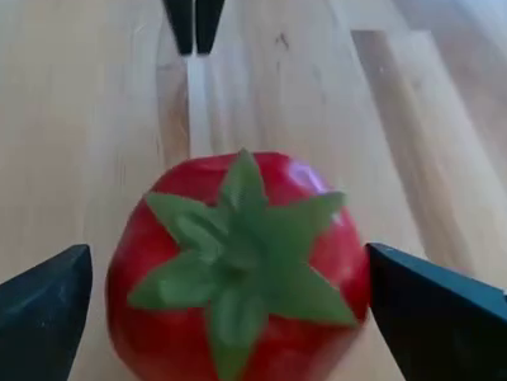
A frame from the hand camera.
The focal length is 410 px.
Operator: What's the spacing between the jaw tips and the red tomato located at x=157, y=337, in centimeters? Tell me briefly.
Robot: The distance separating the red tomato located at x=157, y=337 from the fingertips is 3.1 centimeters.
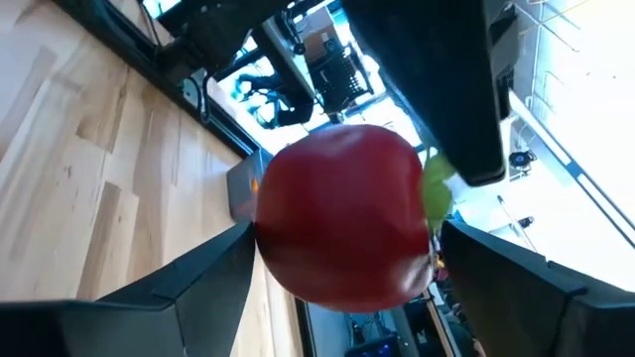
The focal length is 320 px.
Operator: What's the spacing between the jaw tips and the red tomato located at x=342, y=228, in centimeters? Tell me briefly.
Robot: The distance separating the red tomato located at x=342, y=228 from the fingertips is 1.7 centimeters.
